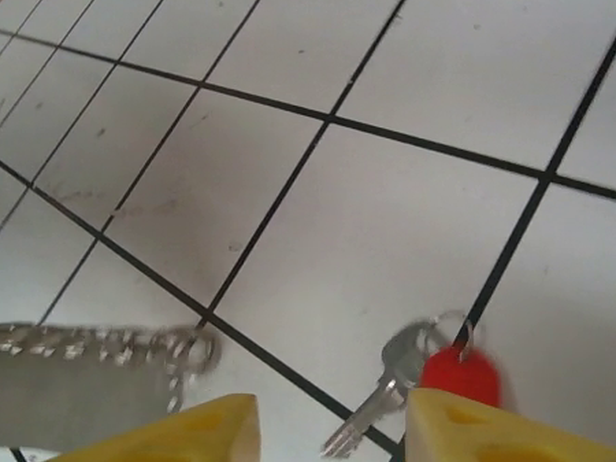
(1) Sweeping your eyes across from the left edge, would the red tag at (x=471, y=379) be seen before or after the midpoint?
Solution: after
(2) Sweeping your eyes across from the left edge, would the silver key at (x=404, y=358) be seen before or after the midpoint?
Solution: after
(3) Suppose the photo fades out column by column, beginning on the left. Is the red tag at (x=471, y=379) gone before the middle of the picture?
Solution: no
